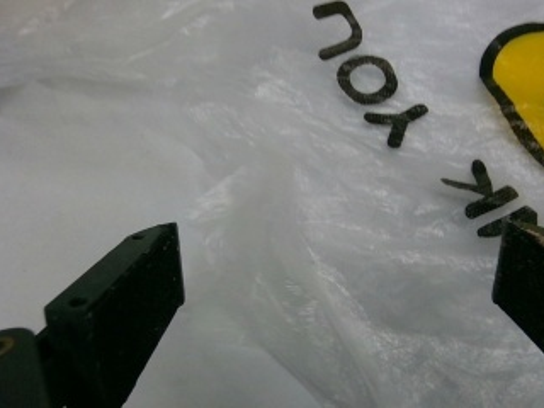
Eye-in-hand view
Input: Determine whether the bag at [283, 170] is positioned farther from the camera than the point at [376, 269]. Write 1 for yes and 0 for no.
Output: 1
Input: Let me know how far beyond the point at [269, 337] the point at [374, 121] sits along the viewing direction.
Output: 1.4 in
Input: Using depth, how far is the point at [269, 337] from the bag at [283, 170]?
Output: 2.6 in
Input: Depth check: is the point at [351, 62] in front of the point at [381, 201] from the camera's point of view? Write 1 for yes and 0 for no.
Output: 0
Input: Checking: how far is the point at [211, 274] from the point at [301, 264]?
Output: 1.3 in
